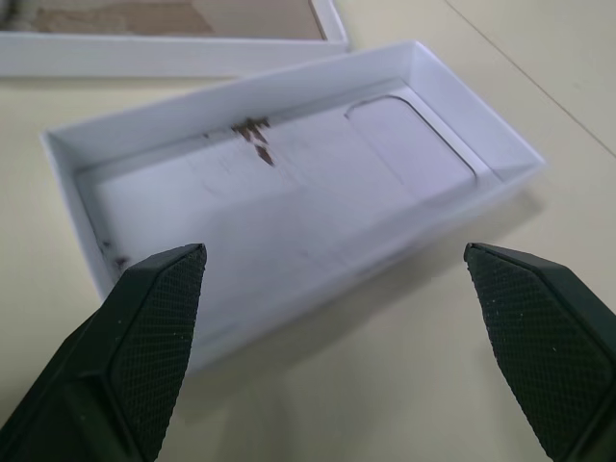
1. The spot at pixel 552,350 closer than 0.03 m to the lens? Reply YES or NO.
NO
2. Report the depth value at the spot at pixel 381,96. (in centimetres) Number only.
23.0
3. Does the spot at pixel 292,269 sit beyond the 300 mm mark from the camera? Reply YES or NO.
NO
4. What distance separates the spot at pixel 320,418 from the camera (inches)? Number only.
5.2
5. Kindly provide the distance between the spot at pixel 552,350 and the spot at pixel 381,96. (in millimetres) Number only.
191
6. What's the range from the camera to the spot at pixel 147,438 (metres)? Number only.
0.065
